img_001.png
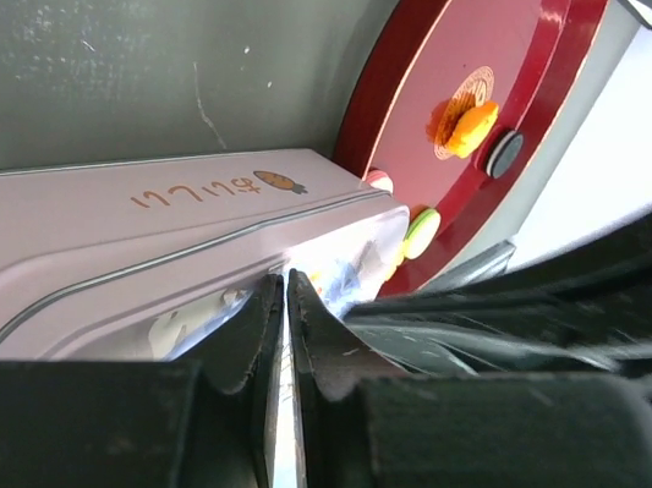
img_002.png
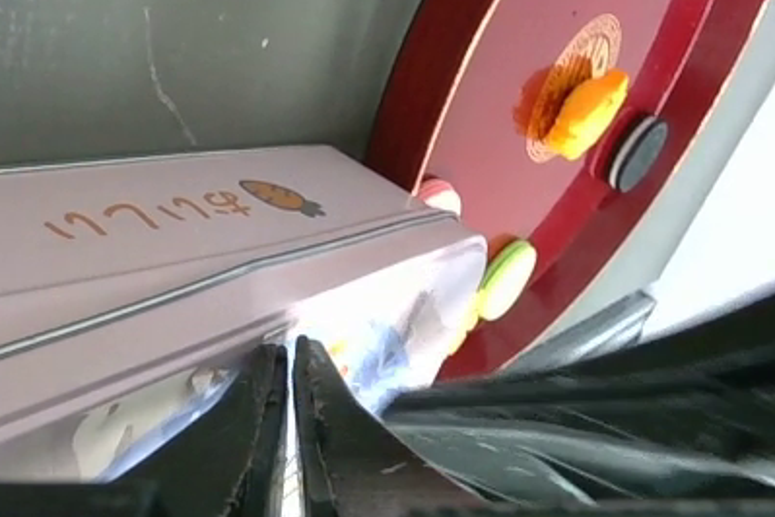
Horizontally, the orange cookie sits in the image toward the right.
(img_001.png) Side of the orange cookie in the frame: right.
